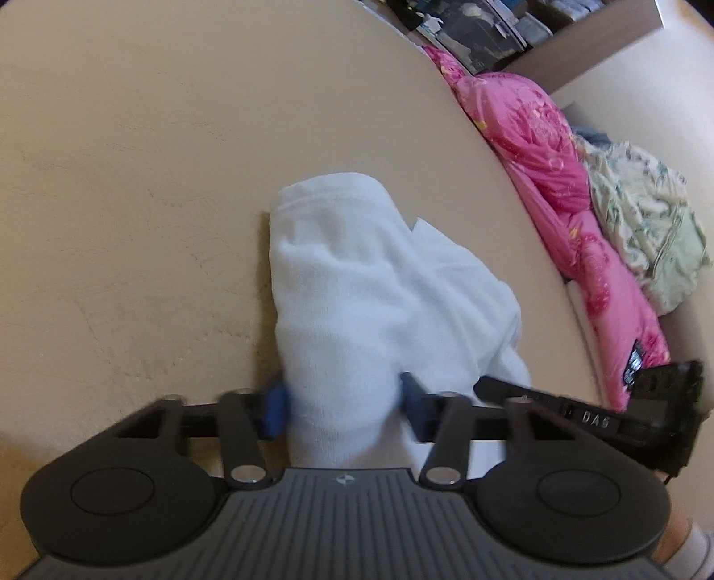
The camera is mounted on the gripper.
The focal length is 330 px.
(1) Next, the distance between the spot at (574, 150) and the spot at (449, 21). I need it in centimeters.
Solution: roughly 134.9cm
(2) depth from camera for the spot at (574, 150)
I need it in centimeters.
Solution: roughly 102.4cm
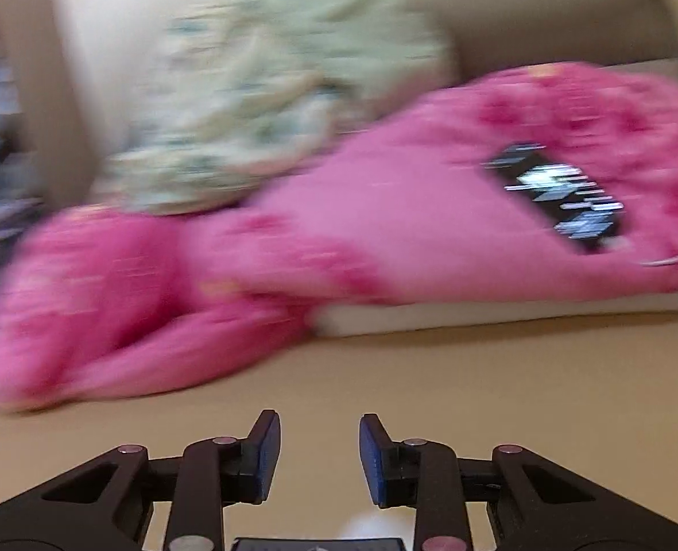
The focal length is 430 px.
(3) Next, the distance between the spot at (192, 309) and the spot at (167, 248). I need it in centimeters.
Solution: roughly 11.7cm
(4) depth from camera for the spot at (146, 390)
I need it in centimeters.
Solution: roughly 61.9cm
